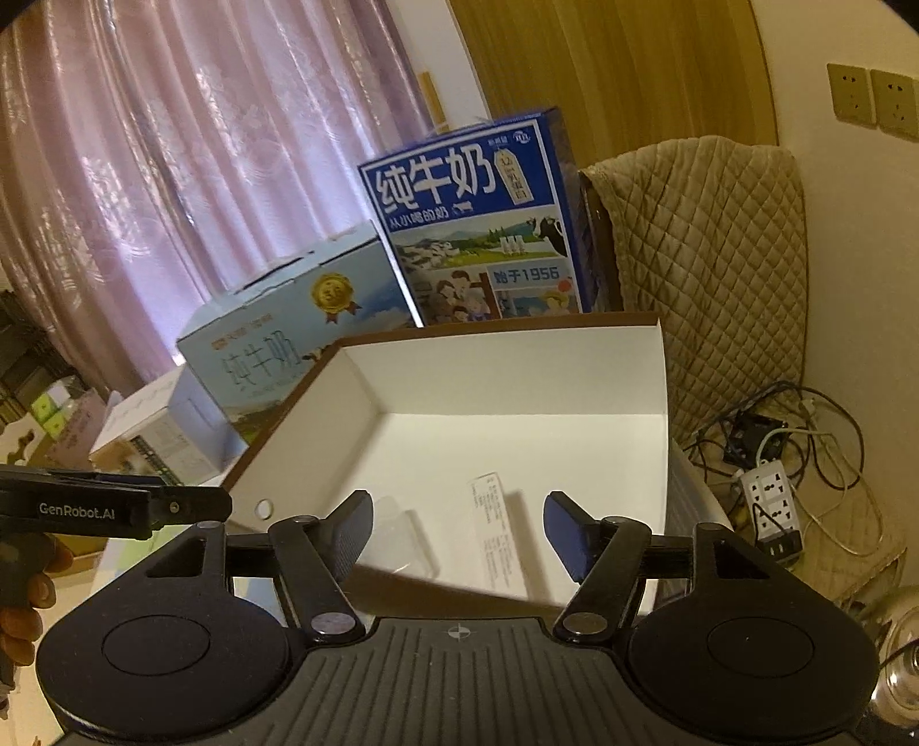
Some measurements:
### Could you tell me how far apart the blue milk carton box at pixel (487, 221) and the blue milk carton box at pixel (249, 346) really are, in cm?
Approximately 30.4 centimetres

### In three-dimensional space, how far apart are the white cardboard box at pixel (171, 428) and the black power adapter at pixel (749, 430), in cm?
Approximately 94.6 centimetres

